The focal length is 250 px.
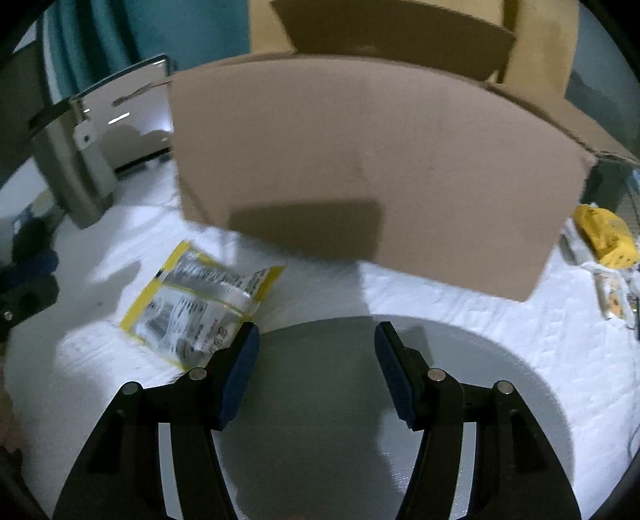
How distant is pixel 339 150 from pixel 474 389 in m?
0.118

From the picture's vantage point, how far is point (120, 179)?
0.259 m

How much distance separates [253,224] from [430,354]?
13.7 cm

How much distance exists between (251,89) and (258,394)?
0.522ft

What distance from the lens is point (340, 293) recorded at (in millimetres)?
158

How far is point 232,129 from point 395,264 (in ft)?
0.400

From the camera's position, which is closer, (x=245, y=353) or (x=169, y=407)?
(x=169, y=407)

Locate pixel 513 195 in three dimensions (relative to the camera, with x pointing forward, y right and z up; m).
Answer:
(0.096, 0.102, 0.034)

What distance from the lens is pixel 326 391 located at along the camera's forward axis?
119mm

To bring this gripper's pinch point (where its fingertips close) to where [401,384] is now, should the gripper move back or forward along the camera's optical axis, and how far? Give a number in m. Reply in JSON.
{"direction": "back", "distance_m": 0.052}

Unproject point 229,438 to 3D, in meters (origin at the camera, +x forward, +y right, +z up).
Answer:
(0.101, -0.047, -0.094)

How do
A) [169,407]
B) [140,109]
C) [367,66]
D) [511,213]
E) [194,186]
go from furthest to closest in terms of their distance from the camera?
[140,109], [194,186], [511,213], [367,66], [169,407]

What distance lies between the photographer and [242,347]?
93 mm

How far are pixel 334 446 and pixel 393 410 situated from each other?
3.7cm

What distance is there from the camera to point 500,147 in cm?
8.4

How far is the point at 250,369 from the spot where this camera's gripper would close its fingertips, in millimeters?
46

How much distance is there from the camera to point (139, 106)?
23.4 cm

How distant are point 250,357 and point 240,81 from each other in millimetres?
133

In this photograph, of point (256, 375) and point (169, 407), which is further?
point (256, 375)

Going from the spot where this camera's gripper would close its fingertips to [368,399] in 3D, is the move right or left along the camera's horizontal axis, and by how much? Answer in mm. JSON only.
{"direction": "right", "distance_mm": 26}

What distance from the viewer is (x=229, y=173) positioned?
133mm

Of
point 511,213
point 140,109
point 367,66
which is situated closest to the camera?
point 367,66

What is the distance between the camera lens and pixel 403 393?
0.244 feet

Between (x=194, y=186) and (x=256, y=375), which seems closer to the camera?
(x=256, y=375)

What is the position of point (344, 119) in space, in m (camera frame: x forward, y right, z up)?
(0.099, 0.012, 0.065)

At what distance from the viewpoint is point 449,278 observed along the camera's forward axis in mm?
140

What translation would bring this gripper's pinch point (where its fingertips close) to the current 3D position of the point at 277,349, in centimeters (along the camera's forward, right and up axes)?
(0.5, -2.4, -1.4)
